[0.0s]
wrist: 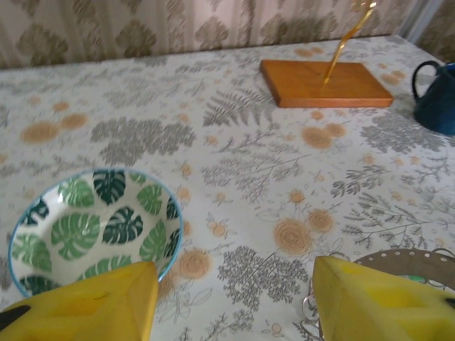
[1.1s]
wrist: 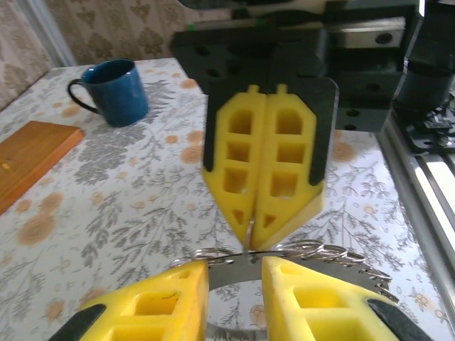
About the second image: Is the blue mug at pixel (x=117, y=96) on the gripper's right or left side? left
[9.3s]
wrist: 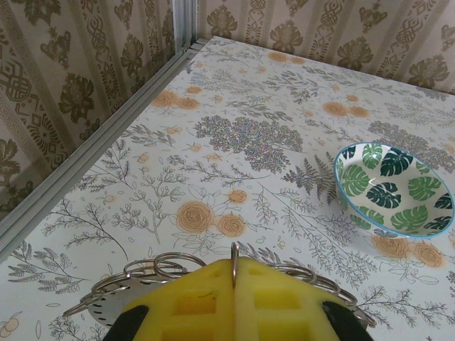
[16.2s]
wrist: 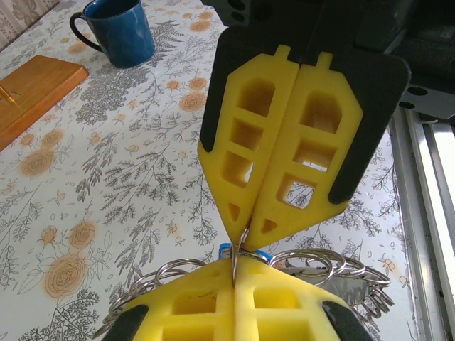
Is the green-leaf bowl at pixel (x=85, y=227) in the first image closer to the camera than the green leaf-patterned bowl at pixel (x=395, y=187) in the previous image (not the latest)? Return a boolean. True
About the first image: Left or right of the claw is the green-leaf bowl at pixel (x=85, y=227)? left
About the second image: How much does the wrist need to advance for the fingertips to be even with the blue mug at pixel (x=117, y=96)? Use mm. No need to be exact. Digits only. 370
